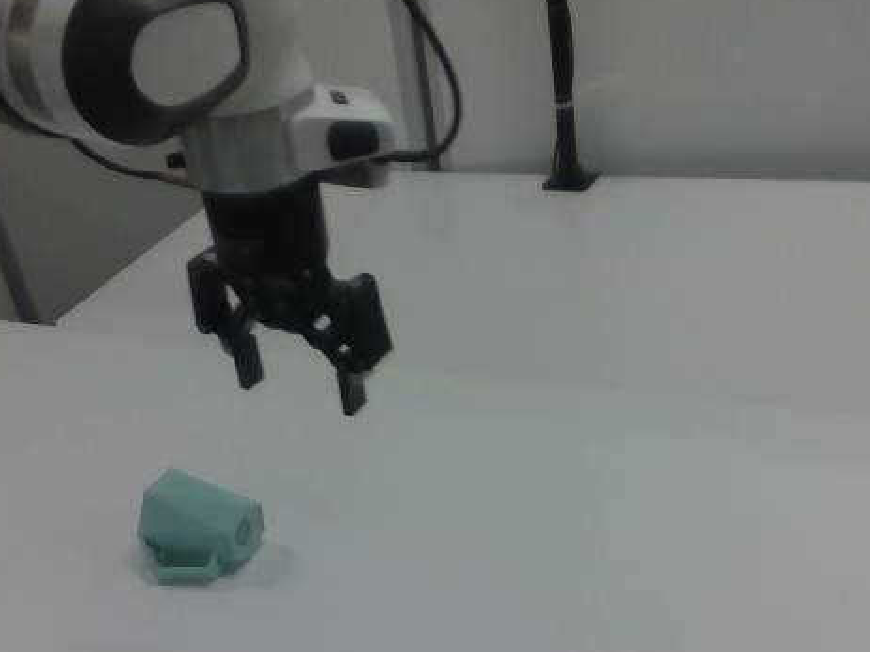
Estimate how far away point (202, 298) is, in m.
0.798
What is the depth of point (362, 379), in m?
0.774
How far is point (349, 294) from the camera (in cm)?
72.0
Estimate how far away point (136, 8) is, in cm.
56.0
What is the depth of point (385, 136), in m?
0.695
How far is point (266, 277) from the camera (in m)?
0.753
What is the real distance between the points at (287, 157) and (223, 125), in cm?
4.2
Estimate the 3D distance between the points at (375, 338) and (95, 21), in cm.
27.6
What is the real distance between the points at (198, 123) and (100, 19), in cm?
11.3
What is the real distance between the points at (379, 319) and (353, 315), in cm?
2.5
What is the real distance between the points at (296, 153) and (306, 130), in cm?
1.4
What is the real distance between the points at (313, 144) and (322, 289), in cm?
9.7
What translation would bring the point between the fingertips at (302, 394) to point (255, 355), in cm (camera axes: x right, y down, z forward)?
-3.5, -2.9, 1.4
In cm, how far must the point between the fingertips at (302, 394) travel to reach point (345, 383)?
5.7
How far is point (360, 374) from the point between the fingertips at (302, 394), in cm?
6.1
